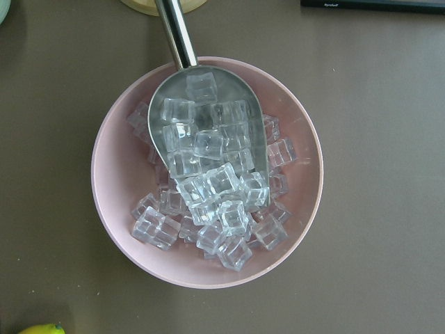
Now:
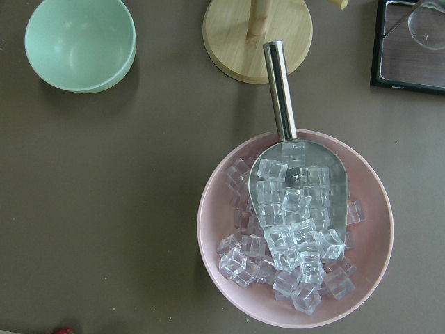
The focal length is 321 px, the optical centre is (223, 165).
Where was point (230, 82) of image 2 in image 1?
[137, 17]
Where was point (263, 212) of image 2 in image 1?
[174, 161]
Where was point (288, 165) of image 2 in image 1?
[197, 102]
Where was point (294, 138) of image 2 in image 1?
[193, 66]
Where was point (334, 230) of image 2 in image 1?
[258, 173]
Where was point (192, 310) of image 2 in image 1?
[123, 282]
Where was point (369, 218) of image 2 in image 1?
[301, 157]
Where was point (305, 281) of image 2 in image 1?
[229, 234]
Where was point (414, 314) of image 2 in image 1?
[364, 256]
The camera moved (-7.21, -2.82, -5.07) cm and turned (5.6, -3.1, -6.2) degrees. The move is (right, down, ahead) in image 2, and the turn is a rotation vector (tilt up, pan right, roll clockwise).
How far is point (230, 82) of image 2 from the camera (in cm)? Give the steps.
In image 1: (137, 17)
Lens distortion: small
Corrected for the turn = (137, 17) rotated by (-5.6, 3.1, 6.2) degrees = (172, 48)
Disparity in x = 172 - 230 = -58 px
Pixels from centre = 172 - 223 = -51 px
Depth = (focal length * move right - pixels from centre * move ahead) / disparity = (321 * (-7.21) - (-51) * (-5.07)) / (-58) = (-2314.41 - 258.57) / (-58) = -2572.98 / (-58) = 44.4 cm
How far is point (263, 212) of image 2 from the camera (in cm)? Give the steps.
In image 1: (174, 161)
Lens distortion: small
Corrected for the turn = (174, 161) rotated by (-5.6, 3.1, 6.2) degrees = (191, 188)
Disparity in x = 191 - 263 = -72 px
Pixels from centre = 191 - 223 = -32 px
Depth = (focal length * move right - pixels from centre * move ahead) / disparity = (321 * (-7.21) - (-32) * (-5.07)) / (-72) = (-2314.41 - 162.24) / (-72) = -2476.65 / (-72) = 34.4 cm
